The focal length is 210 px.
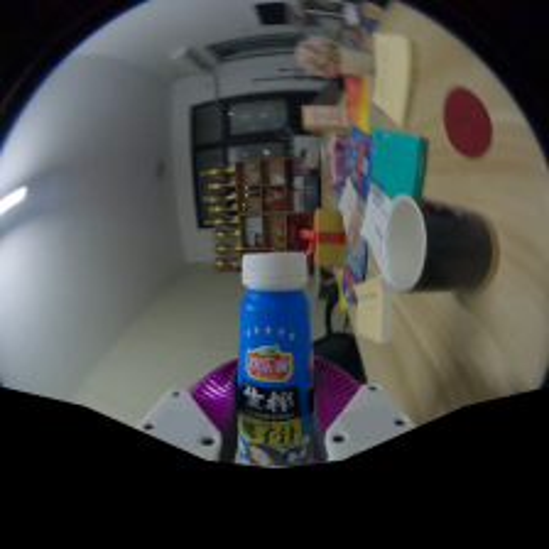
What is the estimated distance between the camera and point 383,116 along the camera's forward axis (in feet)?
0.95

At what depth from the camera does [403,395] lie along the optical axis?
0.27m

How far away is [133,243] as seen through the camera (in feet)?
7.84

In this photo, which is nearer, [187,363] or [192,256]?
[187,363]

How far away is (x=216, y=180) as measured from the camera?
3.01 meters

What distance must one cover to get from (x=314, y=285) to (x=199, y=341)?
1.79 meters

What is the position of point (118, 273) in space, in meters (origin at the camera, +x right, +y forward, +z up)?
(-1.949, 2.131, 0.001)

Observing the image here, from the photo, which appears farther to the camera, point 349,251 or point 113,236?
point 113,236

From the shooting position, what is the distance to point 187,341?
205.1 cm

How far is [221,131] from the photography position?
9.356 feet

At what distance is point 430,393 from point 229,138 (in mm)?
3699

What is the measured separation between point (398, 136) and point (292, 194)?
289.4cm

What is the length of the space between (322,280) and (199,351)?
1.77m

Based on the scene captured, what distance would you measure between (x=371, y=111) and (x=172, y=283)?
3489mm

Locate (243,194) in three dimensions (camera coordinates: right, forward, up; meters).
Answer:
(-0.480, 3.047, 1.179)

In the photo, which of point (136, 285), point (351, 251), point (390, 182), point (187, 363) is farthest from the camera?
point (136, 285)

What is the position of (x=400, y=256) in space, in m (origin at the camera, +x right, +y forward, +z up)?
(0.108, 0.162, 0.015)

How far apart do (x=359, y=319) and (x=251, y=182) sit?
2901 millimetres

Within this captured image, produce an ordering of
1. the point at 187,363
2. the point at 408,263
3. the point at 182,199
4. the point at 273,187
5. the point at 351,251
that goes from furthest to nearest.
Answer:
1. the point at 182,199
2. the point at 273,187
3. the point at 187,363
4. the point at 351,251
5. the point at 408,263

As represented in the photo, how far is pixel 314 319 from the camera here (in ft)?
7.95

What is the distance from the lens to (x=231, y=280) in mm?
3279

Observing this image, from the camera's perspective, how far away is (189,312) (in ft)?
8.33

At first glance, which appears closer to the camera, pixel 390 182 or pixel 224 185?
pixel 390 182
